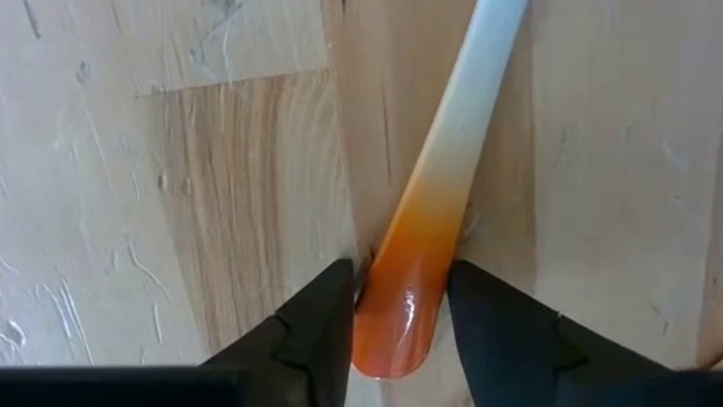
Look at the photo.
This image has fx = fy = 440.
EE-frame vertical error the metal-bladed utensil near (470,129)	Up 1.6 inches
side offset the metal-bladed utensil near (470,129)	Right 0.3 inches
